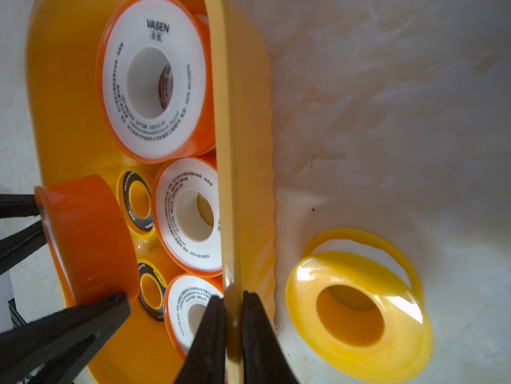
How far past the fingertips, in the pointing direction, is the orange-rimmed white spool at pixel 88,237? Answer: 1.9 centimeters
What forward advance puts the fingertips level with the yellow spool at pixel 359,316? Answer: 1.5 centimeters
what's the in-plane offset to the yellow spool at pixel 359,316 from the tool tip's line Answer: 6.3 centimeters right and 2.6 centimeters down
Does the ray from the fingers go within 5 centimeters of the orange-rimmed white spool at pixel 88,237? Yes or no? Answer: no
